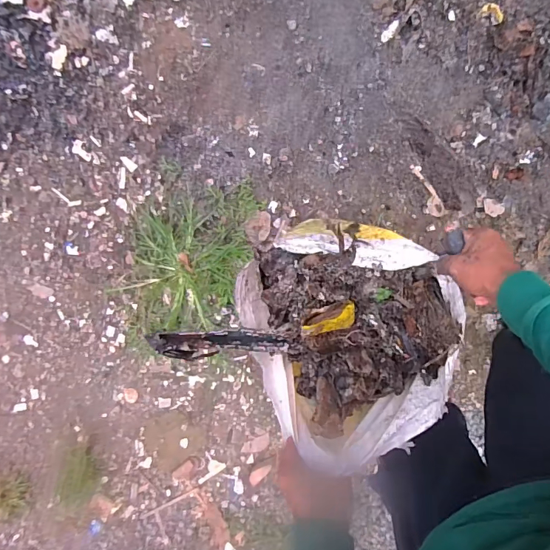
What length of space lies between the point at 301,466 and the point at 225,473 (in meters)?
0.852

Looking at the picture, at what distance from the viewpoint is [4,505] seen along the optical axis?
146.5cm

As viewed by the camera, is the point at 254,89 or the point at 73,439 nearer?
the point at 254,89

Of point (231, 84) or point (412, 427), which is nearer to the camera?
point (412, 427)

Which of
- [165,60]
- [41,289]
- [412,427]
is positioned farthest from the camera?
[41,289]

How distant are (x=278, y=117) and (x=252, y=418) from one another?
904 millimetres

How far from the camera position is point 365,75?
114.6cm

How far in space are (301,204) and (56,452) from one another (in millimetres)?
1094

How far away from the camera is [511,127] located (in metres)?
1.120

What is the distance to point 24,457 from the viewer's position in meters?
1.469

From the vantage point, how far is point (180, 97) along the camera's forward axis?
1262 millimetres

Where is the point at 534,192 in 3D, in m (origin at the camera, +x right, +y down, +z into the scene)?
(0.744, -0.236, 1.145)

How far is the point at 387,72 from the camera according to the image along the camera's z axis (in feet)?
3.705

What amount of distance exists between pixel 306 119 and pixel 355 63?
7.88 inches

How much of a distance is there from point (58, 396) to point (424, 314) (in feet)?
4.276

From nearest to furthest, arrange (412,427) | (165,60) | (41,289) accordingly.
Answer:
(412,427), (165,60), (41,289)

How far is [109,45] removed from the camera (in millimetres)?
1279

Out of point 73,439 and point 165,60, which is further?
point 73,439

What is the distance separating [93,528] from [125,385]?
1.492ft

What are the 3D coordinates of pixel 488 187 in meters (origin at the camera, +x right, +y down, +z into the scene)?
(0.613, -0.252, 1.162)

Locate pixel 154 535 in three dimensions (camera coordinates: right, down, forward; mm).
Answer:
(-364, 806, 1377)

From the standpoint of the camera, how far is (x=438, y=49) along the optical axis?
1.091 metres

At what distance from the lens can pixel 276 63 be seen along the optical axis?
47.15 inches
